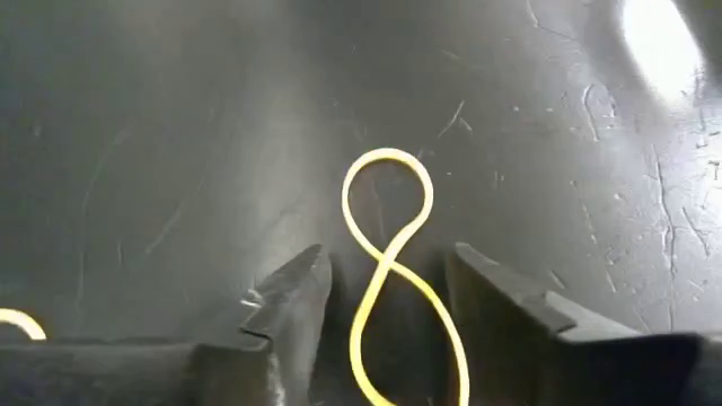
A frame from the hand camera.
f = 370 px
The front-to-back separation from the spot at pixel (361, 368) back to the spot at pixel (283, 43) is 3.3 centimetres.
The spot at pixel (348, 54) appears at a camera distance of 14.2 centimetres.
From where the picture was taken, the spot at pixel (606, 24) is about 14.6 centimetres away.
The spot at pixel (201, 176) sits 12.8 centimetres from the camera.
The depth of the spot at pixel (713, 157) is 12.9 centimetres.
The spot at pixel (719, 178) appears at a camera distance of 12.7 centimetres.
